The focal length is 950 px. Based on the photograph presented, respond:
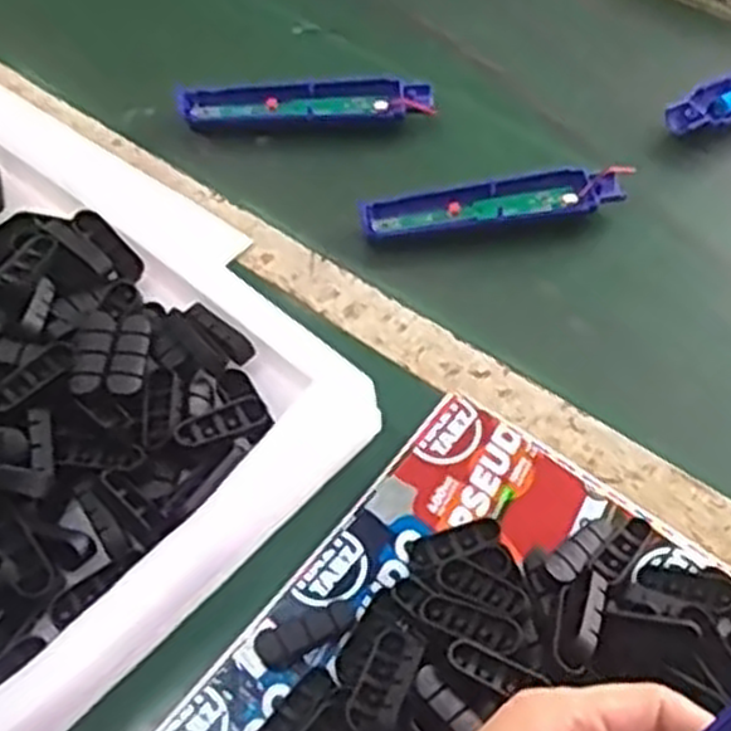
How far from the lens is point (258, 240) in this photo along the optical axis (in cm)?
61.9

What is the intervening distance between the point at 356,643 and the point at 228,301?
0.220m

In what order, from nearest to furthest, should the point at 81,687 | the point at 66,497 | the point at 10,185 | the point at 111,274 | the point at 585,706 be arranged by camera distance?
the point at 585,706
the point at 81,687
the point at 66,497
the point at 111,274
the point at 10,185

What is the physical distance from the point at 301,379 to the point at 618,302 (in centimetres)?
20.9

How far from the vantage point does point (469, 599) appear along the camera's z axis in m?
0.431

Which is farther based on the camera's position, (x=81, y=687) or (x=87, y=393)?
(x=87, y=393)

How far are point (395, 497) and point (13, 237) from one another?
0.265 m

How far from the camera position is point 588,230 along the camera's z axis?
611mm

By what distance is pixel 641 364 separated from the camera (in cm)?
55.6

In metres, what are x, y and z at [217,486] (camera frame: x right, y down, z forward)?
(-0.070, 0.058, 0.465)

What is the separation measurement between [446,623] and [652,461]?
16.1 cm

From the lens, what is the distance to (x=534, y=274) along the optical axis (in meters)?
0.598

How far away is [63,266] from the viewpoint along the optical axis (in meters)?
0.548

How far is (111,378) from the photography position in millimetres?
496

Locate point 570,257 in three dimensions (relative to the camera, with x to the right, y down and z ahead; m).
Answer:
(0.132, -0.070, 0.602)

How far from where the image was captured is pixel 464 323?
598mm

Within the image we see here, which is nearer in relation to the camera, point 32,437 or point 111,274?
point 32,437

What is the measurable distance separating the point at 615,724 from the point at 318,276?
1.201ft

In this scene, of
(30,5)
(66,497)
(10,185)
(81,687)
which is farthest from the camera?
(30,5)

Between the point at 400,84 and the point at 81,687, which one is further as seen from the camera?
the point at 400,84

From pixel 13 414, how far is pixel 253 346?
0.405 ft

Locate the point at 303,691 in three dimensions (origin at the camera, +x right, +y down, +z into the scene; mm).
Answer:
(-27, 149, 437)

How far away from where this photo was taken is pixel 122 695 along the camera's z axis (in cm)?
45.8
